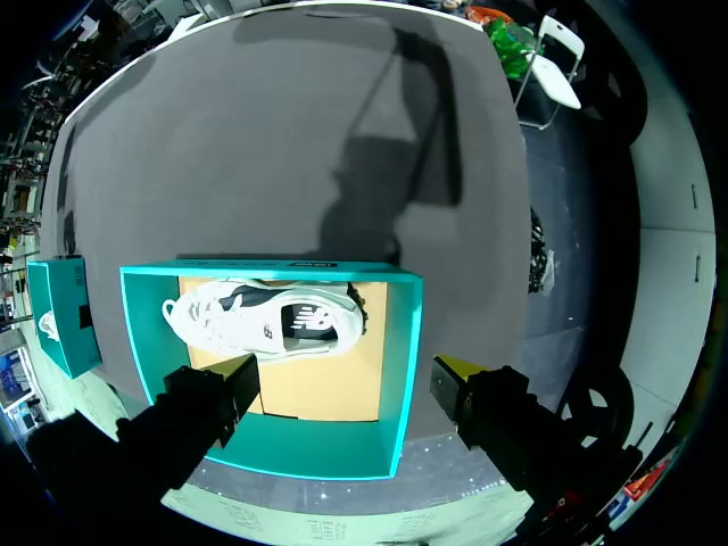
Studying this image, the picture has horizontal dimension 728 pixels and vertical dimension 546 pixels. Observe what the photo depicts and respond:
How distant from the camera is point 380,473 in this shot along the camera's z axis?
252mm

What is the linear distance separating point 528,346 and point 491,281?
1291 millimetres

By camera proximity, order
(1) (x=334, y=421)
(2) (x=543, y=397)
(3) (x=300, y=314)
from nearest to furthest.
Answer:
(3) (x=300, y=314), (1) (x=334, y=421), (2) (x=543, y=397)

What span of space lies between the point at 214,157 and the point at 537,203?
5.155 ft

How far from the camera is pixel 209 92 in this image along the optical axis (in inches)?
12.13

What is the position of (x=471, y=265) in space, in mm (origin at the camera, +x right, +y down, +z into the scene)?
(193, -9, 365)

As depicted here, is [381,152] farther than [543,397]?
No

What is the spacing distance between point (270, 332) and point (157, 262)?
0.993 ft

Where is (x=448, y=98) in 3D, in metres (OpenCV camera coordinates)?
(0.172, -0.315, 0.331)

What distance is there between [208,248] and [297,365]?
0.24m

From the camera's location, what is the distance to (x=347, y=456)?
290 millimetres

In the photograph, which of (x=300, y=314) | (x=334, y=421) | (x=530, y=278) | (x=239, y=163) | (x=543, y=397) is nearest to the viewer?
(x=300, y=314)

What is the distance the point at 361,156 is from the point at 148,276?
1.228 feet

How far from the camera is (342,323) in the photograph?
25.3cm

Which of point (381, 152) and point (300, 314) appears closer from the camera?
point (300, 314)

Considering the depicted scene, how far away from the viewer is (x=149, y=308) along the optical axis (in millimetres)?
261

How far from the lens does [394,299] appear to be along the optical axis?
319 mm

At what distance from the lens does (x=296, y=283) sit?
0.29 metres

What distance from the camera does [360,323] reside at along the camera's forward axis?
266mm

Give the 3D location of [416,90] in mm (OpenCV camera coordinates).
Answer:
(110, -320, 328)

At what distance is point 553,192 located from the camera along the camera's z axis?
3.631 ft

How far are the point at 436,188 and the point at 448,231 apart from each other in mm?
71

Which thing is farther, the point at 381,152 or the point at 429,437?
the point at 429,437
